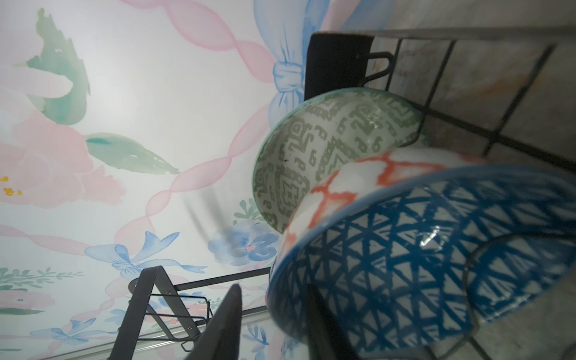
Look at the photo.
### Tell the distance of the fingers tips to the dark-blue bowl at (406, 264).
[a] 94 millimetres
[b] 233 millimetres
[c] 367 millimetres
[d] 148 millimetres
[a] 94 millimetres

